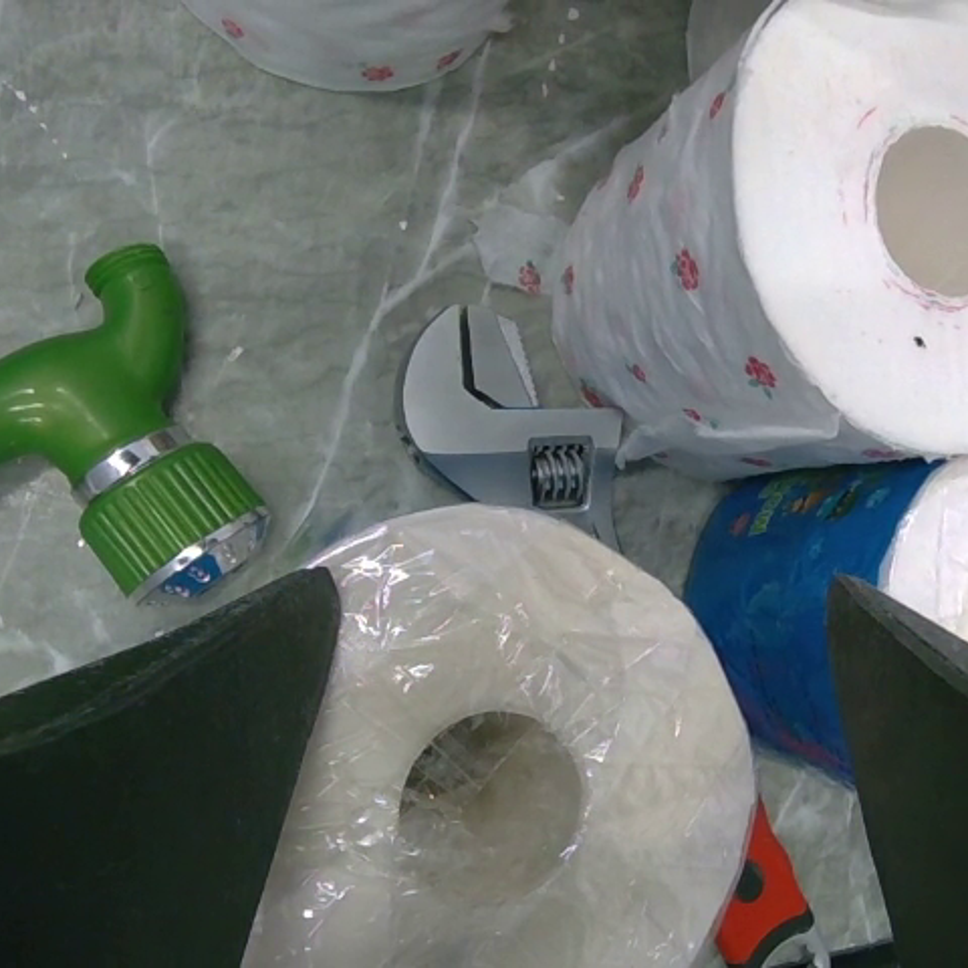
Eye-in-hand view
In a mirror-image copy of this photo, is the green pipe fitting at (21, 434) to the right or left of the wrench at (515, 434)?
a: right
b: left
a
Looking from the camera, on which side of the wrench at (515, 434) would you fail to find the green pipe fitting at (21, 434), left or right?
a: left
b: right
b
To shove the tilted rose-dotted roll at (827, 222) toward the middle of the image, which side of it do you press on, right or left?
a: left
b: right
b
Sweeping upward from the bottom border of the picture, would the green pipe fitting at (21, 434) be reached after the tilted rose-dotted roll at (827, 222)?
a: yes
b: no
b
